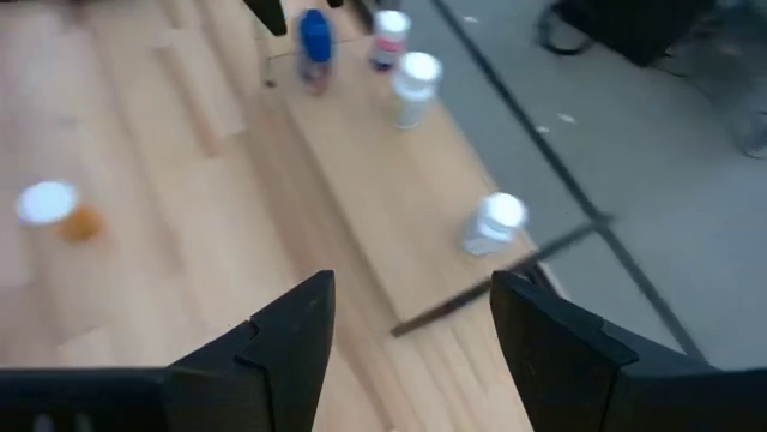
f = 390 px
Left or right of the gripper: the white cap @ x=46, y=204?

Left, as far as I can tell.

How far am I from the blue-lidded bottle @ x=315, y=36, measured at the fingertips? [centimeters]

Looks like 41.8cm.

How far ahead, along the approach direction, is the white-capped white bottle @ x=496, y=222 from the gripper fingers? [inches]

About 11.2in, forward only.

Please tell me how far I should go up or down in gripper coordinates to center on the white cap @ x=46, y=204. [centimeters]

For the arm to point straight at the white cap @ x=46, y=204, its up/down shift in the gripper frame is 6.5cm down.

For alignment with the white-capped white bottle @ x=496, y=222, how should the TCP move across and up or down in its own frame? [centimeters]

It's 11.1cm to the right and 9.1cm down in the gripper's frame.

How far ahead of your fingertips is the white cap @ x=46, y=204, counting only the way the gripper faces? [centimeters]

Roughly 26.5cm.

